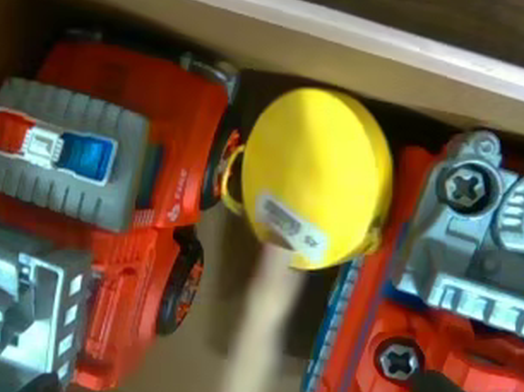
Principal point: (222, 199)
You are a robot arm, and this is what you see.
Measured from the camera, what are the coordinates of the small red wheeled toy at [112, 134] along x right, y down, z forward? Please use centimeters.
-2.6, -1.5, 12.8
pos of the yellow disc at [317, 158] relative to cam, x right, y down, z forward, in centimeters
2.7, -1.2, 16.0
